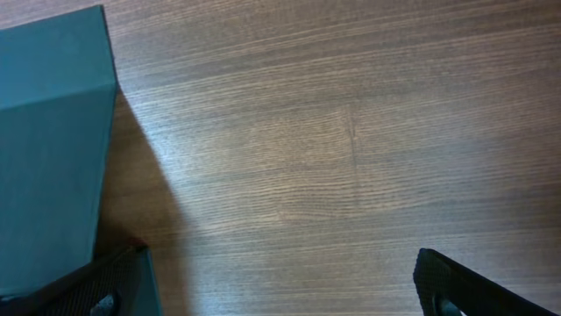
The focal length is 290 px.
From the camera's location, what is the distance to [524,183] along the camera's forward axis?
9.77 inches

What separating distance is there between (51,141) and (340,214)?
27.7 centimetres

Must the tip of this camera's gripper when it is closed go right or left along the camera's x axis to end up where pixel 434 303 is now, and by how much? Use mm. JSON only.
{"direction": "right", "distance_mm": 47}

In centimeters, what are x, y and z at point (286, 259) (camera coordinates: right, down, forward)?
(0.8, 9.9, 27.5)

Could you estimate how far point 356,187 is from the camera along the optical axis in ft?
0.864

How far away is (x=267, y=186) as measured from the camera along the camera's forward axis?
0.892 feet

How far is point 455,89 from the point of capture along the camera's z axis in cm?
24.8

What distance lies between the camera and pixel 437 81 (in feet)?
0.818

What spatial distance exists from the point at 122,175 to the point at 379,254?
0.864 ft

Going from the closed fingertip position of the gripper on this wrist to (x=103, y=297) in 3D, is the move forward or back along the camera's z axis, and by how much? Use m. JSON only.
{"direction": "back", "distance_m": 0.018}

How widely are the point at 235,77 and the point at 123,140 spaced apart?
0.425ft

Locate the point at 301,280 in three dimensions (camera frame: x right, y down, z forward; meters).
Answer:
(0.023, 0.120, 0.276)

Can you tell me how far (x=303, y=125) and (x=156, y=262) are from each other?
20.3 centimetres

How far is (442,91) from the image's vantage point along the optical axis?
0.819 ft

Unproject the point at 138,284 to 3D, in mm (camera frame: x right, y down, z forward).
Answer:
(-46, 42, 94)

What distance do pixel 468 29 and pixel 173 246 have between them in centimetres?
33.9

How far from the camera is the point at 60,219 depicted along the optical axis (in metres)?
0.227

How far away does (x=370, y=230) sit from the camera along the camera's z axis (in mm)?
265

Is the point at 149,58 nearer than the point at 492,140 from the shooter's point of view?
No

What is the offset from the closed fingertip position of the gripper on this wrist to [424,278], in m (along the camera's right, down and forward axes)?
(0.047, 0.004, -0.006)

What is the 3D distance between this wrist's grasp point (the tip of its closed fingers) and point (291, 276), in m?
0.199

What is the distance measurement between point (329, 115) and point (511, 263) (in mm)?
212

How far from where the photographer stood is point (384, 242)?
265mm
